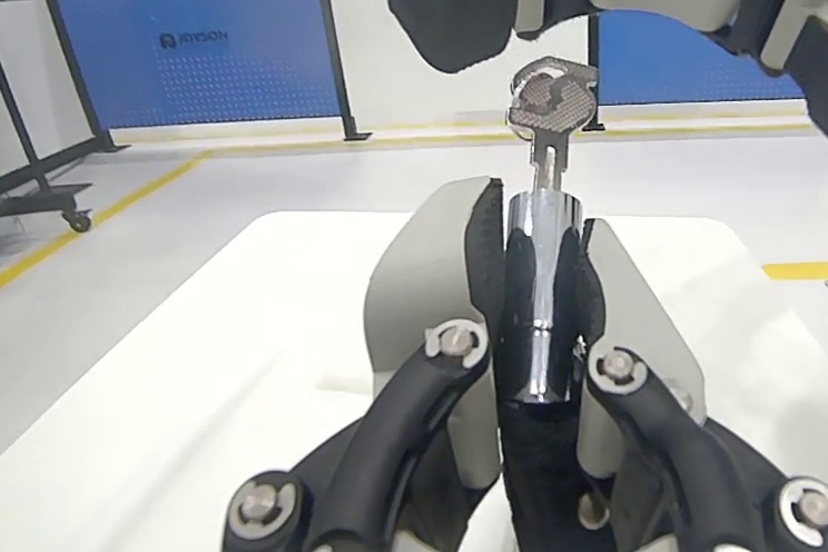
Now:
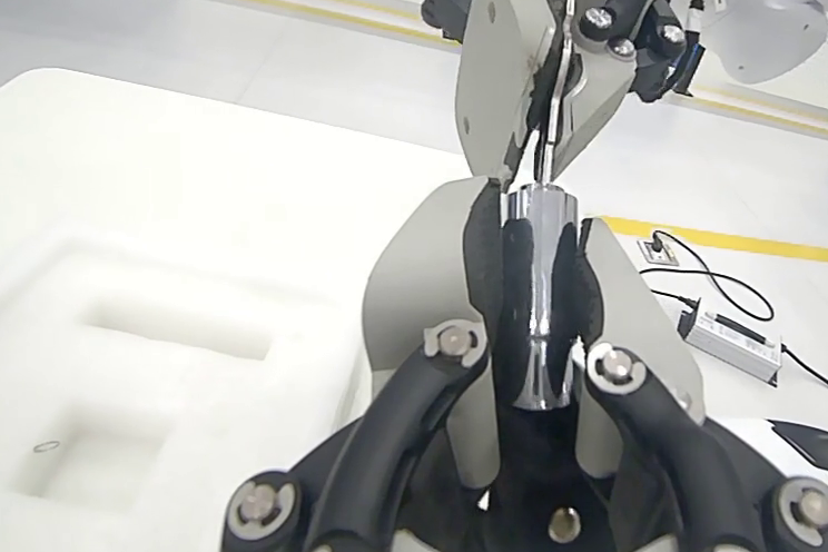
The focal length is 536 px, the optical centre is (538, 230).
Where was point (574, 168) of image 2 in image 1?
[737, 222]
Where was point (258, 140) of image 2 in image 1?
hidden
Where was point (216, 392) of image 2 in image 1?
hidden
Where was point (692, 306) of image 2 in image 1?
out of view
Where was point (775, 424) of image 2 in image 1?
out of view
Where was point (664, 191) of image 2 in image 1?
out of view
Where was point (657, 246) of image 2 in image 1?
out of view
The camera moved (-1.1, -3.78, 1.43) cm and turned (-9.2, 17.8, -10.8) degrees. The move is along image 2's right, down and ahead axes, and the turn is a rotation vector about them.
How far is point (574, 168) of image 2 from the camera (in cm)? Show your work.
Same point in image 1: (737, 222)
Lens distortion: small
With the camera's turn undone = (737, 222) rotated by (9.2, -17.8, 10.8) degrees = (570, 159)
Parallax in y = 159 - 168 = -9 px, too small to triangulate
Estimated depth ~ 208.2 cm
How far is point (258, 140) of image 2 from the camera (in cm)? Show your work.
Same point in image 1: hidden, so can't triangulate
Estimated depth ~ 53.9 cm
